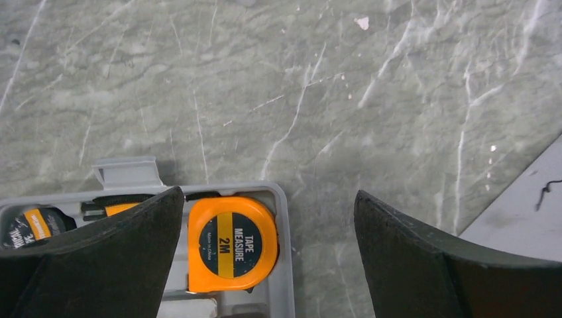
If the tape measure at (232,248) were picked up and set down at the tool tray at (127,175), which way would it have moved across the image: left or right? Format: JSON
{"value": "left"}
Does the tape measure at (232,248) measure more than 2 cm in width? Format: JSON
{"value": true}
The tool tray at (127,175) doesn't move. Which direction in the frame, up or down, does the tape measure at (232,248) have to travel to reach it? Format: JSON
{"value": "up"}
